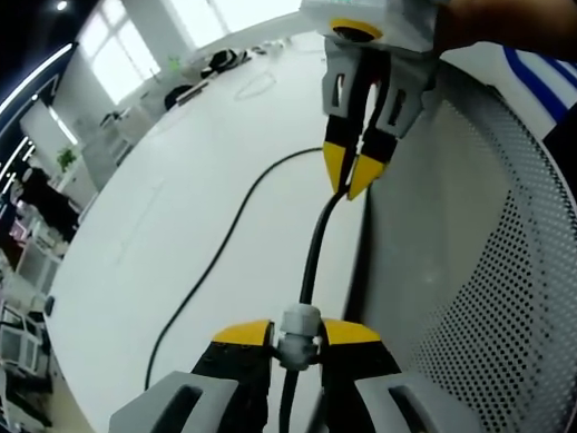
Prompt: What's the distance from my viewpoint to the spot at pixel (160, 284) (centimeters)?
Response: Depth: 40.2 centimeters.

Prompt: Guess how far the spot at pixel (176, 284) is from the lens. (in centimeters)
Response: 38.8 centimeters, roughly.

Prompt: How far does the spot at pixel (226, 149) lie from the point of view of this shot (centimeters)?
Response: The spot at pixel (226, 149) sits about 59.9 centimeters away.

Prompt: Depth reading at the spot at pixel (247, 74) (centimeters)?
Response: It's roughly 103.2 centimeters from the lens.

